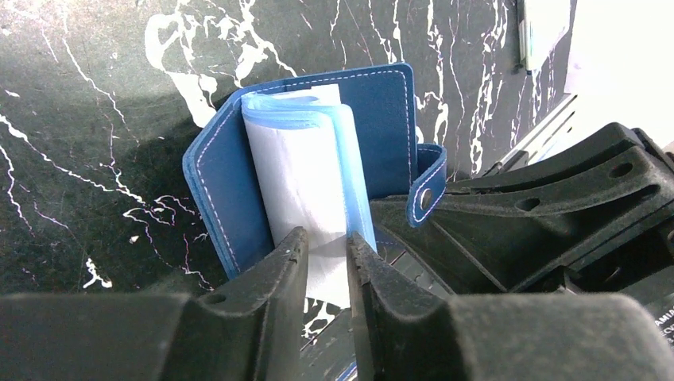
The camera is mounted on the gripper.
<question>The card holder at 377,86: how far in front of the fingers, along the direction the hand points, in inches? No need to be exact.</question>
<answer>2 inches.</answer>
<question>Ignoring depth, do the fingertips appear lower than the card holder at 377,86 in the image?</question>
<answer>Yes.</answer>
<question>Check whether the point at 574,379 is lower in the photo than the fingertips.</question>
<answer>Yes.</answer>
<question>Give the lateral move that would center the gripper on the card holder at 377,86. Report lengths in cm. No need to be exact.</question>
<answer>Right by 2 centimeters.</answer>
